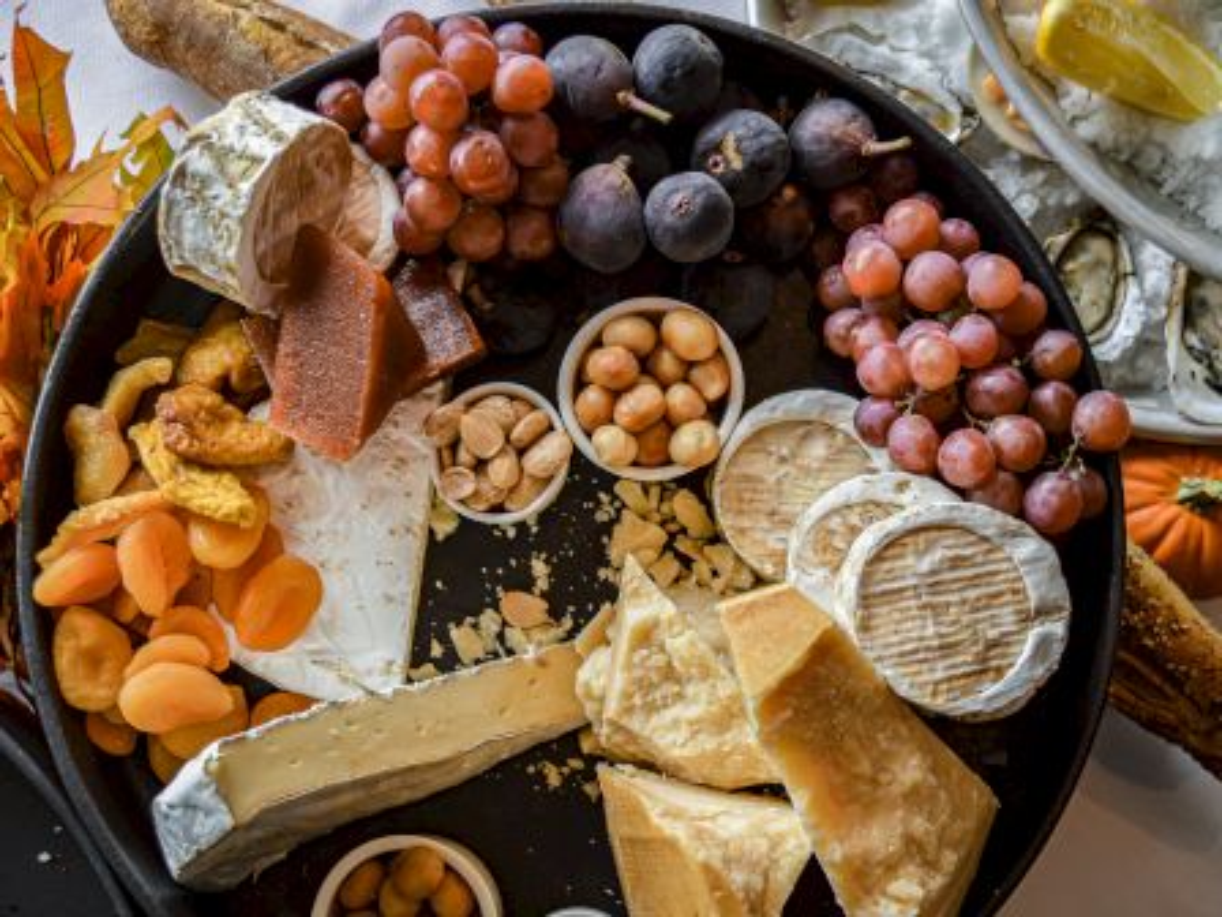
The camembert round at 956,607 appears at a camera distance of 40.0 inches.
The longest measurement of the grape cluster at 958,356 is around 6.5 inches.
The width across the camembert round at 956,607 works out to 3.7 inches.
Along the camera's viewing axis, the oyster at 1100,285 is 44.5 inches out.
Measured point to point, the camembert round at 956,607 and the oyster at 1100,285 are 7.7 inches apart.
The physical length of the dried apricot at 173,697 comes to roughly 1.7 inches.
